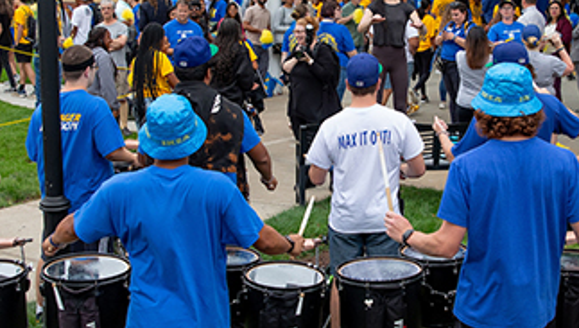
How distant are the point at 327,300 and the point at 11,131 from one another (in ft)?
33.7

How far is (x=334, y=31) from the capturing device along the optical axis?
1093 centimetres

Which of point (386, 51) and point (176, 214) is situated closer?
point (176, 214)

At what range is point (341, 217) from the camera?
5774mm

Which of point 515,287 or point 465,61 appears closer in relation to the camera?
point 515,287

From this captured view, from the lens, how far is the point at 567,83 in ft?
63.0

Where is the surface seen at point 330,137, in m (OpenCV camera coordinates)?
(0.25, -0.16, 5.69)

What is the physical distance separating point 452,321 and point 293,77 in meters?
4.84

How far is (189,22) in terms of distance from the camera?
1253 cm

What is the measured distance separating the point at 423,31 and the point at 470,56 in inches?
240

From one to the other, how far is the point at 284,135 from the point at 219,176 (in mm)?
9215

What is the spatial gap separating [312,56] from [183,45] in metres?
2.88

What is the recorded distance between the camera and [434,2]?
57.2 ft

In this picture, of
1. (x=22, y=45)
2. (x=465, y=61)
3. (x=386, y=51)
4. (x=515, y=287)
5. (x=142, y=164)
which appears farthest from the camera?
(x=22, y=45)

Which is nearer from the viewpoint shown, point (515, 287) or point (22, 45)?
point (515, 287)

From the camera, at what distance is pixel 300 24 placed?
10200 millimetres

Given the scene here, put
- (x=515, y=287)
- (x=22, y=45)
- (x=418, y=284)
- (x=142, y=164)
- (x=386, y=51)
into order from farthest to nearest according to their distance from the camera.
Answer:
(x=22, y=45) → (x=386, y=51) → (x=142, y=164) → (x=418, y=284) → (x=515, y=287)

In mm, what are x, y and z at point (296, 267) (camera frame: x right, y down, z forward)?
(44, 587, 5333)

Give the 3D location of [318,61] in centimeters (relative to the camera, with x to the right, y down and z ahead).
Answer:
(30, -103, 958)

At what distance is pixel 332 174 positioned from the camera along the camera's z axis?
5.92m

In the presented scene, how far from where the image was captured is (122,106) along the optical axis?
1559 centimetres

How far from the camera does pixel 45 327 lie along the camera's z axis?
5.26 m

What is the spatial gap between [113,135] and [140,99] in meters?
3.15
